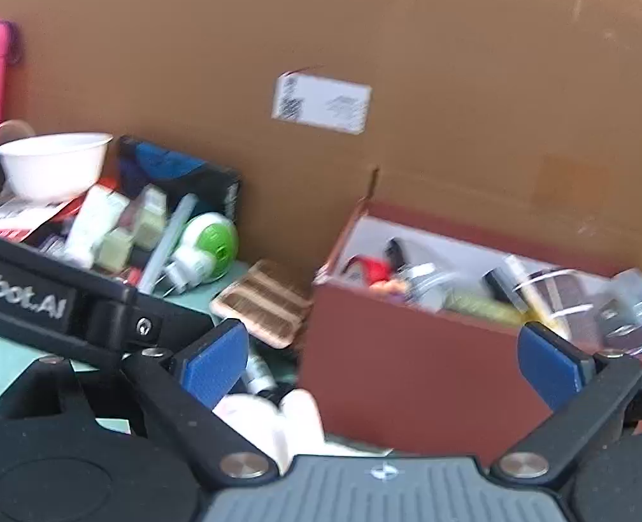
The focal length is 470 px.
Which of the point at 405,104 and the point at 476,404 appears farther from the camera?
the point at 405,104

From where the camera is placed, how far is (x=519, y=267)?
379 millimetres

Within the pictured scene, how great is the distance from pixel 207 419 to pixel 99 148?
387mm

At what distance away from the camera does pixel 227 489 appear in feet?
0.185

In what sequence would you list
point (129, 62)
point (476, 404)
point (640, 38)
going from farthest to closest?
1. point (129, 62)
2. point (640, 38)
3. point (476, 404)

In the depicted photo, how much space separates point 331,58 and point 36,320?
346 mm

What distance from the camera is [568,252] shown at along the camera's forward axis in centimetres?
39.8

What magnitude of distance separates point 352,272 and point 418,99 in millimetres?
159

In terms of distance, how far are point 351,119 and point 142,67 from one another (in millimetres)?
221

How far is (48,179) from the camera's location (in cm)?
36.1

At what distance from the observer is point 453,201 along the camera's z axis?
404mm

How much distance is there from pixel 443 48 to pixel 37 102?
460 millimetres

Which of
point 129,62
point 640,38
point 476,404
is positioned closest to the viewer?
point 476,404

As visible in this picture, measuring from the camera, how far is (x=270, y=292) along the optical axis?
39.3 centimetres

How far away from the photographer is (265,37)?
385mm

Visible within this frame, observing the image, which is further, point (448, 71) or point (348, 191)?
point (348, 191)

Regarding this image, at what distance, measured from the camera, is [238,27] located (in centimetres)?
38.7

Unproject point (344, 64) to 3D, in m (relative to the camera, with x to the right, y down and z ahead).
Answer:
(0.017, -0.166, 0.379)

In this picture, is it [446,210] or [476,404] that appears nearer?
[476,404]

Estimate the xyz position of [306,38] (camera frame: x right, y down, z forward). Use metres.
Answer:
(-0.017, -0.190, 0.377)

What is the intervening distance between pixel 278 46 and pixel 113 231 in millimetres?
215

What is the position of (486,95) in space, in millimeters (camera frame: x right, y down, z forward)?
(137, -138, 362)

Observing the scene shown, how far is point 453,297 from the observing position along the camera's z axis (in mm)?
281
